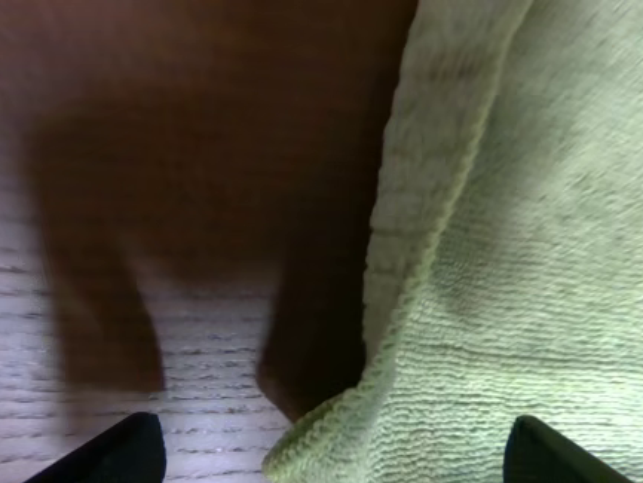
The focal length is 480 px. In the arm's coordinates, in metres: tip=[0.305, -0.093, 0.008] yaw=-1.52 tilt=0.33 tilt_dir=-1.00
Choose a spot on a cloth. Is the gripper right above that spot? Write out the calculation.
Cloth: pixel (582, 297)
Where the gripper would land: (325, 439)
Offset right in the image ≈ 0.075 m
Offset up in the image ≈ 0.017 m
Image right, in the arm's axes = (cos(yaw), sin(yaw)) = (cos(-1.52), sin(-1.52)) = (0.051, -0.999)
Image up, in the arm's axes = (-sin(yaw), cos(yaw)) = (0.999, 0.051)
Move = offset right · image right + offset up · image up = 0.075 · (0.051, -0.999) + 0.017 · (0.999, 0.051) = (0.021, -0.074) m
Goal = tip + move = (0.305, -0.093) + (0.021, -0.074) = (0.326, -0.167) m
Length of the move = √(0.021² + (-0.074)²) = 0.077 m
Lined up (within 0.02 m)? 0.077 ≥ 0.02, so no
